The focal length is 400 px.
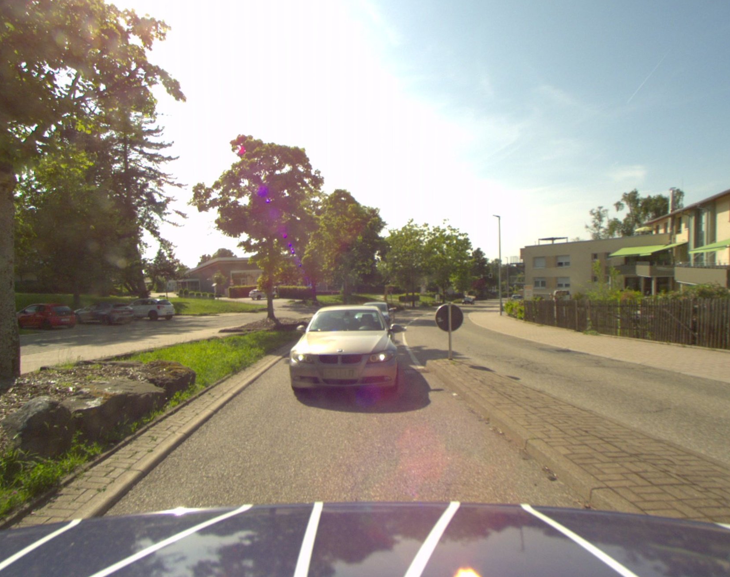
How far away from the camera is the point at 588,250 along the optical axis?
181 feet

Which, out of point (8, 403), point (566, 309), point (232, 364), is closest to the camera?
point (8, 403)

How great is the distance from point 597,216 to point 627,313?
68.6 m

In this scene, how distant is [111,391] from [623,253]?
54.2 meters

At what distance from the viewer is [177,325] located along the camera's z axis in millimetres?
24764

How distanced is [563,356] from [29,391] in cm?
1166

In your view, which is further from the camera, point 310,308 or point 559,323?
point 310,308

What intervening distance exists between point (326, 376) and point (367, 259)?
2722cm

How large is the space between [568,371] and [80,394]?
908cm

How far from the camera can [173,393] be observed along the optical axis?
5680 millimetres

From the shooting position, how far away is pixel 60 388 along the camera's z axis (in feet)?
16.7

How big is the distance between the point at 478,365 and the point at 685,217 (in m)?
43.5

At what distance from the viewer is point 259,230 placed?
16419mm

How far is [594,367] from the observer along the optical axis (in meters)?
9.57

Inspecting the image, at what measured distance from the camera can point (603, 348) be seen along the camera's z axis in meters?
12.3

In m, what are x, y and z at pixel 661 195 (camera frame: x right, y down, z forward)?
(43.08, -13.58, 65.98)

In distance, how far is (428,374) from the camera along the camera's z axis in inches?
340

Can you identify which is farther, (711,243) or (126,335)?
(711,243)

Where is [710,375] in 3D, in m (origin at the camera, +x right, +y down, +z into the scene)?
(6.45, 1.67, 8.44)

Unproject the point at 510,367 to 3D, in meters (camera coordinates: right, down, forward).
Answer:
(3.25, 1.83, 9.65)

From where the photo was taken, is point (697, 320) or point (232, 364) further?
point (697, 320)

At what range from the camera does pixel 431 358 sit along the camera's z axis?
11.1m

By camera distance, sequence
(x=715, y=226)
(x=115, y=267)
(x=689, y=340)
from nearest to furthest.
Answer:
(x=689, y=340) → (x=115, y=267) → (x=715, y=226)
